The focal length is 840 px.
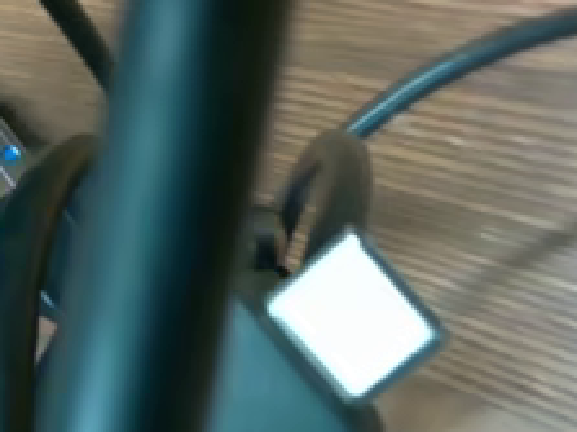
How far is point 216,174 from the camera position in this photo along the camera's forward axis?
0.044 m

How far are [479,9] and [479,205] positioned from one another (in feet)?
0.196

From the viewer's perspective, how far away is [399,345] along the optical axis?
7.3 centimetres

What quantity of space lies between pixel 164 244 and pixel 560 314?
0.629 ft

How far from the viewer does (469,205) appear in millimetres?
240

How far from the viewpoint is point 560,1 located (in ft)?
0.806

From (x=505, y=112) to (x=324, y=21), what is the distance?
0.072m

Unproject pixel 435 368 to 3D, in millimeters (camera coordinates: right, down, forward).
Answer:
(38, 41, 229)

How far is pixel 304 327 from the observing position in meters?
0.074

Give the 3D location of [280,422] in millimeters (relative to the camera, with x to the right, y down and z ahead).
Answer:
(-1, 18, 72)

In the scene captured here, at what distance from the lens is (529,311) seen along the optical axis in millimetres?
223

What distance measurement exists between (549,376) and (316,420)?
158 mm

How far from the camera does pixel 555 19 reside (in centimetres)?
24.0

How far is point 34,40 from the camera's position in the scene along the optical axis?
1.191 ft

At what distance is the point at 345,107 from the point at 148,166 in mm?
230

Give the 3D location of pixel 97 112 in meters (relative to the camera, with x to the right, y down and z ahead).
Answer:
(-0.076, -0.041, 0.328)

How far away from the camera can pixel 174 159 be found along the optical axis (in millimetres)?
43

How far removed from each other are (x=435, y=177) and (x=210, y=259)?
0.208 metres
